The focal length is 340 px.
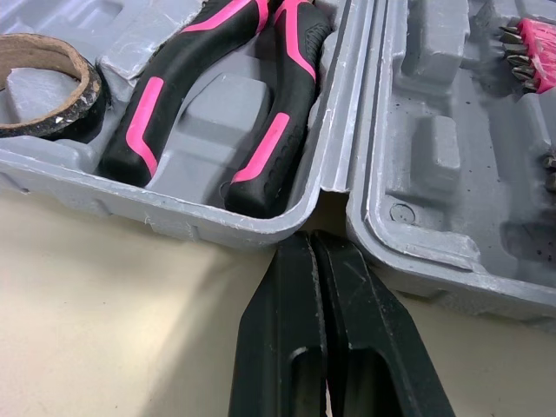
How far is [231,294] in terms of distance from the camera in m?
0.094

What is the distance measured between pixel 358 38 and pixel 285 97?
3.4cm

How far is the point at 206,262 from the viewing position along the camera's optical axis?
9.8 centimetres

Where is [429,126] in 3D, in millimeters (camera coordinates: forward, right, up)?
(114, 49, 28)

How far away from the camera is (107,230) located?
9.9cm

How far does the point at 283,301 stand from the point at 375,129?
0.171 ft

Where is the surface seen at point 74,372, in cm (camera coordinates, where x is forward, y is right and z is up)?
(8.3, -5.2, -4.0)

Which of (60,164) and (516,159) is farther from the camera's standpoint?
(516,159)

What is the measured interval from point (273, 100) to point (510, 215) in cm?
8.5

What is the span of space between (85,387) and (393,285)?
0.261 feet

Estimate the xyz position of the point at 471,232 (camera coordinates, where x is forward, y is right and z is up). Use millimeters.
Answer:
(103, 56, -7)

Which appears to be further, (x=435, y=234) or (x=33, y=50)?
(x=33, y=50)

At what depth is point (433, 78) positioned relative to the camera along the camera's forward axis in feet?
0.431

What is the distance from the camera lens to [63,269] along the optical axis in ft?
0.311

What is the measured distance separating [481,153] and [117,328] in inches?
5.02

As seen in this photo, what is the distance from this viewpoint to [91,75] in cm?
10.0

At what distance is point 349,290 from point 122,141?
67mm

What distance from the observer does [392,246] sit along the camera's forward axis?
7.5 centimetres

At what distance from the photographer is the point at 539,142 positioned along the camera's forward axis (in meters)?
0.109

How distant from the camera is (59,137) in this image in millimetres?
91

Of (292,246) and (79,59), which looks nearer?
(292,246)
